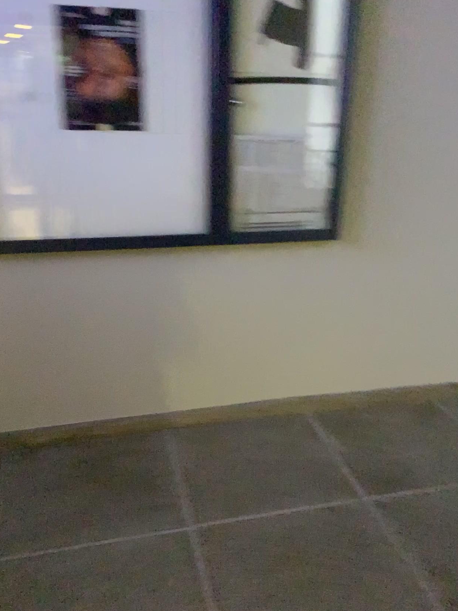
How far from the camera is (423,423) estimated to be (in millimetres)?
2776

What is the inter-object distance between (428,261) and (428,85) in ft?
2.62

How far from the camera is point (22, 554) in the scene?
1996mm

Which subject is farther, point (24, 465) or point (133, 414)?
point (133, 414)

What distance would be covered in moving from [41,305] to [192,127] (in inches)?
36.9

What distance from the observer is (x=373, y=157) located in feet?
8.36

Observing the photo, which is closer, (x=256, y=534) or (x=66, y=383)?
(x=256, y=534)

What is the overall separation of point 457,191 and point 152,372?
1.62 metres

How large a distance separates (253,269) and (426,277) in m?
0.88

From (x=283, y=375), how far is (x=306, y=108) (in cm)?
123

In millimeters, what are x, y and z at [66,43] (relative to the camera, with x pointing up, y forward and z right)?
(929, 2097, -577)

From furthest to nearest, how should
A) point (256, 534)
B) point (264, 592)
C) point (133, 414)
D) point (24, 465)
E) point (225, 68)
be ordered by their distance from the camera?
point (133, 414) > point (24, 465) > point (225, 68) > point (256, 534) > point (264, 592)

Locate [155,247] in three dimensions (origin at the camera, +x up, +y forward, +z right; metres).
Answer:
(0.24, 2.44, -0.30)

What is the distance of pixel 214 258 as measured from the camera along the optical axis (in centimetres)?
253

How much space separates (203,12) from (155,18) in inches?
6.9

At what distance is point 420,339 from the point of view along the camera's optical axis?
2958 millimetres

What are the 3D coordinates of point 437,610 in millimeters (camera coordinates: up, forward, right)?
(-924, 1792, 633)

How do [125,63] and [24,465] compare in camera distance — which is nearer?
[125,63]

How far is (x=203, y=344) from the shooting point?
8.75 feet

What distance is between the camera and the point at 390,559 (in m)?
1.98

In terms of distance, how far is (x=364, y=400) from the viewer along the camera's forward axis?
2.94 metres

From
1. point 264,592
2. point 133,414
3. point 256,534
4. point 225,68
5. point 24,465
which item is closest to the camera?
point 264,592

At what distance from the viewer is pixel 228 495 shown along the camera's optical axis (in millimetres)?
2285
